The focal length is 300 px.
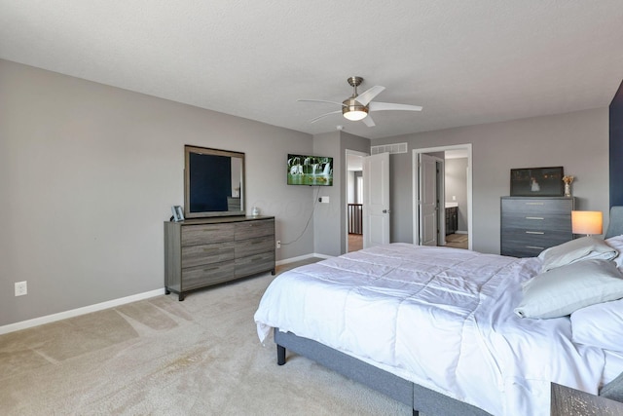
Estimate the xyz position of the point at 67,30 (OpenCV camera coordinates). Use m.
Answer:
(-1.84, -1.34, 2.26)

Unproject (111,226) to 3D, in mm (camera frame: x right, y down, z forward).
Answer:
(-2238, 207, 3352)

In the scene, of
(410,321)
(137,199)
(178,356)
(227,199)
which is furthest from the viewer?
(227,199)

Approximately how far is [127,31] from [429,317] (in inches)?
111

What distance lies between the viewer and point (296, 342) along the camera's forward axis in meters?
2.03

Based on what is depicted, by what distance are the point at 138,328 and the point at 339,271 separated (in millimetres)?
1995

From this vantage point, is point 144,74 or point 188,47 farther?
point 144,74

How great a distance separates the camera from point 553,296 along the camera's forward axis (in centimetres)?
134

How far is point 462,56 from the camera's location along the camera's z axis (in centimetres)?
265

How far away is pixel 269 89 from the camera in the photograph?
344 cm

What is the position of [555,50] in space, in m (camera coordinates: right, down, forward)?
(2.07, -1.34, 2.54)

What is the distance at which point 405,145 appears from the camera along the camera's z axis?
19.3 feet

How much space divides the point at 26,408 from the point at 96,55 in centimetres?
267

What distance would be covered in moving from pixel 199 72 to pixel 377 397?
10.3 feet

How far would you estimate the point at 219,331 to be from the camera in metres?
2.70

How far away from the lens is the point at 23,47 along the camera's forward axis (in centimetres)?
249

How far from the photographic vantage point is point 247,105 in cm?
406

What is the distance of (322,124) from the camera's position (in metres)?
5.03

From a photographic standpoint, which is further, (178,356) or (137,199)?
(137,199)

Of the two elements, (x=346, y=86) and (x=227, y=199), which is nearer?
(x=346, y=86)

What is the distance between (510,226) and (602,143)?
1652mm

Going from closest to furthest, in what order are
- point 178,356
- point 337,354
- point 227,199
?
point 337,354, point 178,356, point 227,199

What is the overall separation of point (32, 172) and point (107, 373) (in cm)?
208
